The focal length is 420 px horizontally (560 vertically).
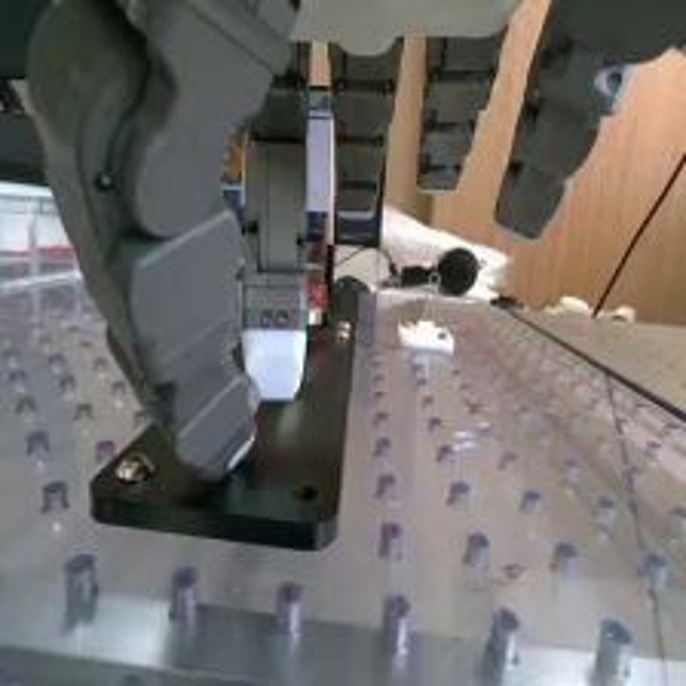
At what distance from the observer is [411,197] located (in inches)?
115.11

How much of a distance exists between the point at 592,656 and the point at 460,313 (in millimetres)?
375

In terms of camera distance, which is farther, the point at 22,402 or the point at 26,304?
the point at 26,304

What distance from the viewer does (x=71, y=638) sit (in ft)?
0.28

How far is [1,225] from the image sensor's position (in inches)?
16.61

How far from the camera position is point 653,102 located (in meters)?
2.68

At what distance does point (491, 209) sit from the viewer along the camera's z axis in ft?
8.84

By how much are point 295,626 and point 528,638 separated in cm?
5.2

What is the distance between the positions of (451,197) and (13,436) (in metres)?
2.76

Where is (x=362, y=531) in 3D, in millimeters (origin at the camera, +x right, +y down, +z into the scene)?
(4, 41, 122)

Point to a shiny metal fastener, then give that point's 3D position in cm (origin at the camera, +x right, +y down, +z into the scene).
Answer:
(133, 470), at (-6.2, 2.8, 12.1)

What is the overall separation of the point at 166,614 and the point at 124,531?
0.03m

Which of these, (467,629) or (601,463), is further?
(601,463)

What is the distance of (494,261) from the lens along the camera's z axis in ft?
4.09

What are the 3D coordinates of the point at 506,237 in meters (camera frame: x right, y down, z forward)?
(1.036, -0.512, 2.722)

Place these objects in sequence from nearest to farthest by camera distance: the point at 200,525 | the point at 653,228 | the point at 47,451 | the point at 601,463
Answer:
the point at 200,525
the point at 47,451
the point at 601,463
the point at 653,228

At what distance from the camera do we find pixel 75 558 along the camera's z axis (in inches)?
3.89

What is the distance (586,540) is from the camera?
12.6 cm
